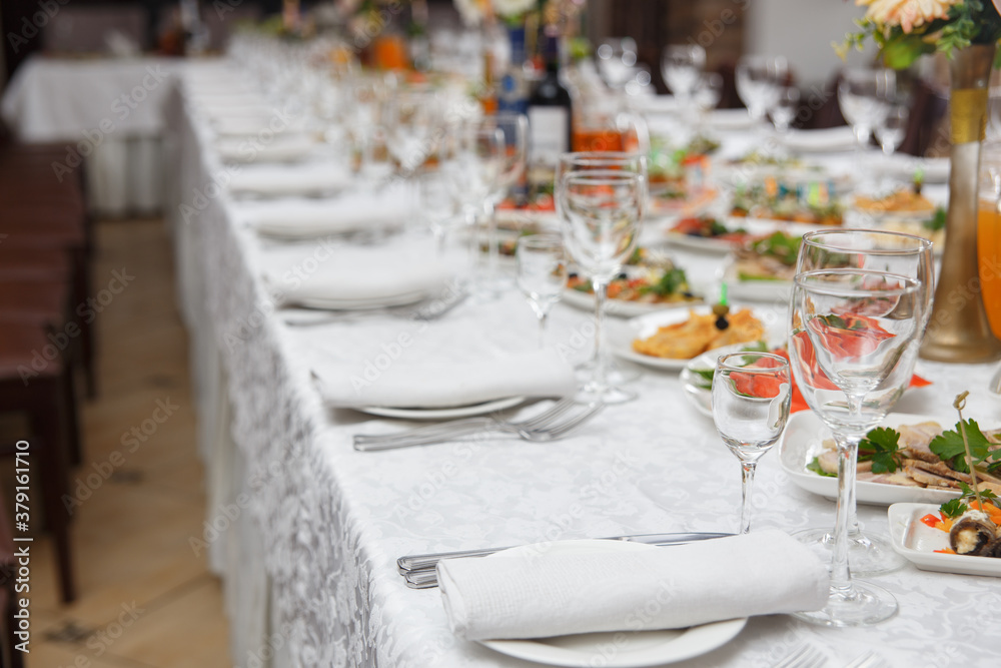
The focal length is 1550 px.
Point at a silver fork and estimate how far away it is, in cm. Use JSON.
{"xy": [494, 426], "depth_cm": 106.0}
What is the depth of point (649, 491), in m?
0.974
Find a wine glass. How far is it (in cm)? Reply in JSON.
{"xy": [852, 392], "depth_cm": 81.3}
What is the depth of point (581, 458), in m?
1.018
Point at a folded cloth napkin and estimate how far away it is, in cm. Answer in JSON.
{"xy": [630, 587], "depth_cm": 78.1}
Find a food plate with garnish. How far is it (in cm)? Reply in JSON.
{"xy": [685, 335], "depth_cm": 119.3}
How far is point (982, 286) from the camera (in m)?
1.212
